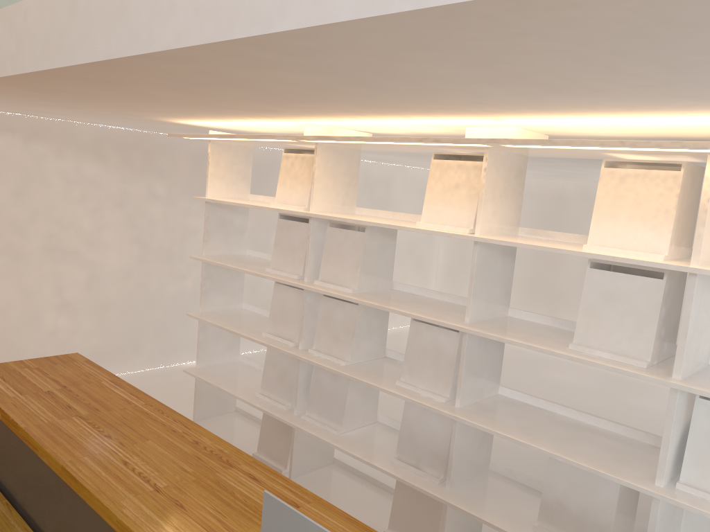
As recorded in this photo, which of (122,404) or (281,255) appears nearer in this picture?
(122,404)

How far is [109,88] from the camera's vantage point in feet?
6.95

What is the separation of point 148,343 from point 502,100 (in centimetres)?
387

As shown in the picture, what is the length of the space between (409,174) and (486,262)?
4562 mm

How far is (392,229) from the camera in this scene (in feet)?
9.25

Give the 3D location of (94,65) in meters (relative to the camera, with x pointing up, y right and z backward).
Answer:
(0.54, -0.70, -1.64)

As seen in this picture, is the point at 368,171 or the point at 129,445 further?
the point at 368,171

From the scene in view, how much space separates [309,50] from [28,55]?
1.16m

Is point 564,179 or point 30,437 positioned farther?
point 564,179

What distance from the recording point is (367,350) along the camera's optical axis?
111 inches

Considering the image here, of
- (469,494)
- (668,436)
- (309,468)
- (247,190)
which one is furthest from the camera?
(247,190)

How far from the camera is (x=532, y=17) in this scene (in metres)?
0.86

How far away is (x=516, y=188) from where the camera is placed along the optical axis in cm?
238

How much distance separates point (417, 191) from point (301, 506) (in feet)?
17.6

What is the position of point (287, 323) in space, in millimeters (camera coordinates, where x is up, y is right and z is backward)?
(-287, -335, -3050)

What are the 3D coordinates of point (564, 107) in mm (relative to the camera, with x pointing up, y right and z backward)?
(424, 561, -1645)

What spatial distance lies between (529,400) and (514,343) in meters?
0.50

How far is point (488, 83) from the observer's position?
1.39 m

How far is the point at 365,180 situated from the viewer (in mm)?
6267

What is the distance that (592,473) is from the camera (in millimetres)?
2035

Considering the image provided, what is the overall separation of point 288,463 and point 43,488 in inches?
48.9

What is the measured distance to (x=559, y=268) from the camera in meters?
6.35

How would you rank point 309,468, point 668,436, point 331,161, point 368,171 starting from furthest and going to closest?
point 368,171 → point 309,468 → point 331,161 → point 668,436
